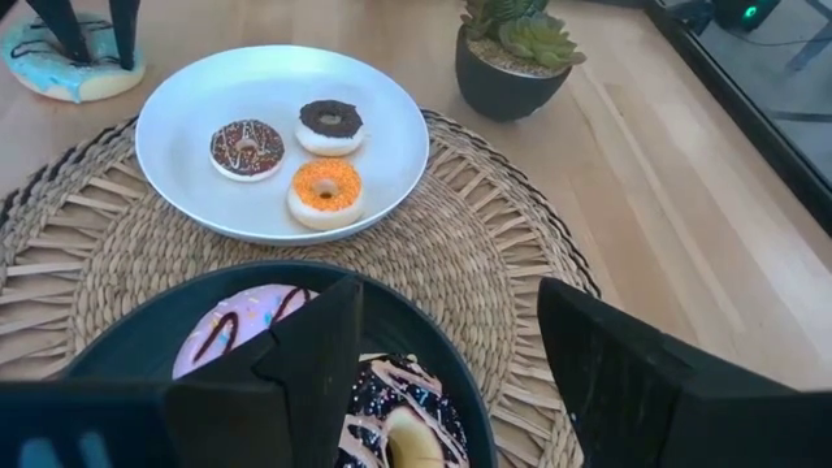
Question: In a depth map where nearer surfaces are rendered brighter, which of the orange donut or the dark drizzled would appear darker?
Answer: The orange donut.

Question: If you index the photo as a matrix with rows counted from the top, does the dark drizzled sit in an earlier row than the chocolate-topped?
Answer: No.

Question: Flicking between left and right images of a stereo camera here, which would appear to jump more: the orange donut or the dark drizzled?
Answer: The dark drizzled.

